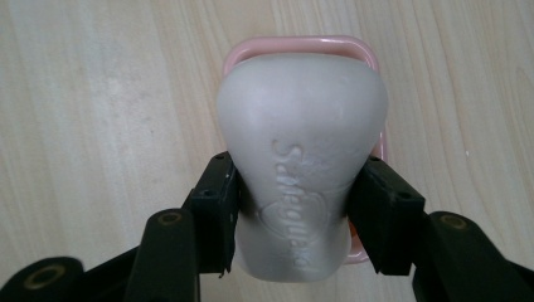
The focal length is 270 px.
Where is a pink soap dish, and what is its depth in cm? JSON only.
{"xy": [340, 45], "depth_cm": 14.6}
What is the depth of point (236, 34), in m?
0.175
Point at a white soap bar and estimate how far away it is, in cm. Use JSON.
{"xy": [302, 101], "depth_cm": 7.1}
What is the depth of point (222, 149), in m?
0.172
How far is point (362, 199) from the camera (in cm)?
8.5
